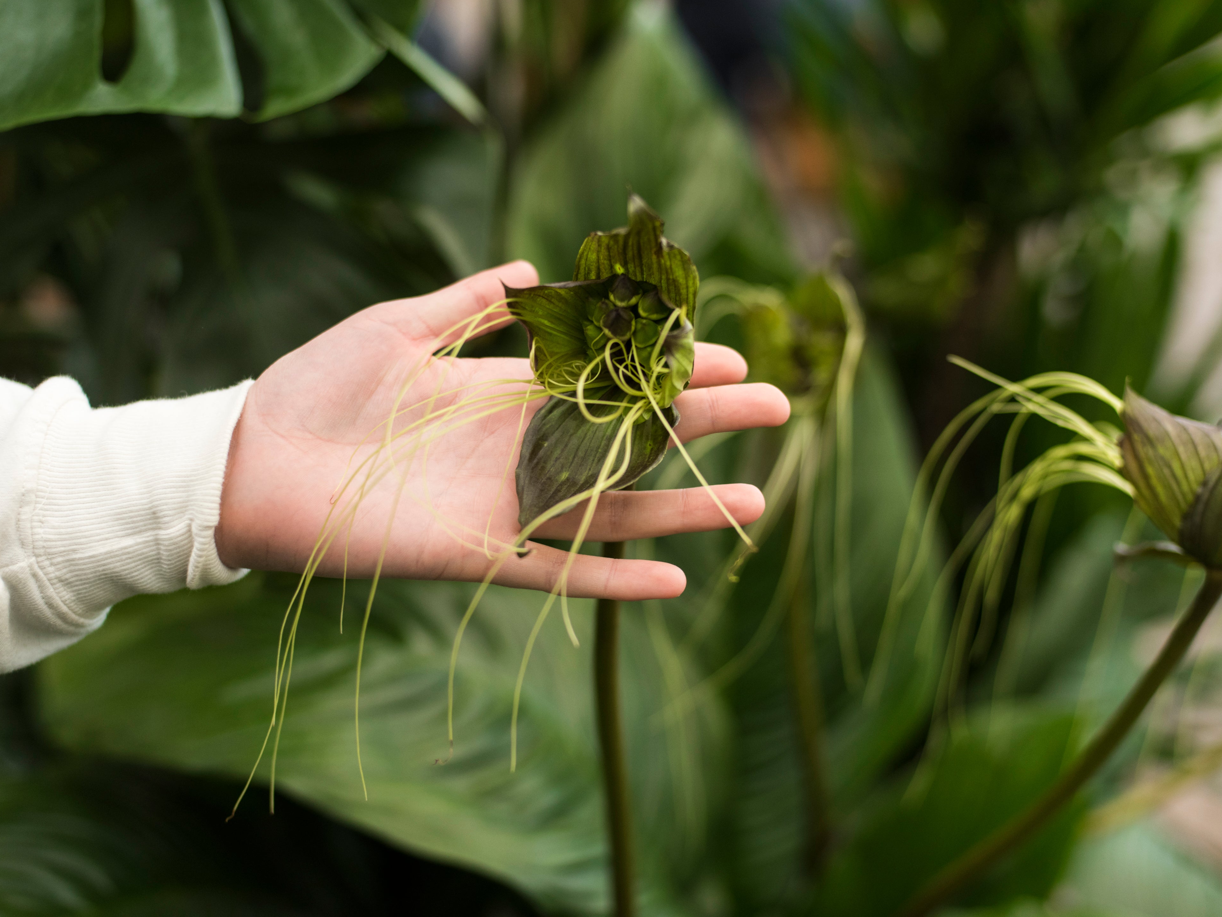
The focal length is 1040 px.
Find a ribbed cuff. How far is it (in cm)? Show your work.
Pixel: (129, 500)
Edge pixels: (52, 604), (249, 380)
Size in the image = sqrt((249 - 52)^2 + (604 - 380)^2) = 298 px
True size: about 8.9 cm
Distance = focal length * true size / size in the image = 1040 * 8.9 / 298 = 31.1 cm
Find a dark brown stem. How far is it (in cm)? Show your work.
Pixel: (809, 728)
Edge pixels: (797, 533), (817, 874)
Size in the image = sqrt((817 - 797)^2 + (874 - 533)^2) = 342 px
True size: about 15.3 cm
Distance = focal length * true size / size in the image = 1040 * 15.3 / 342 = 46.5 cm
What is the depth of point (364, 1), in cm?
41.0
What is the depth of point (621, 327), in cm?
27.2
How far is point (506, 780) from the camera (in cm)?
43.2
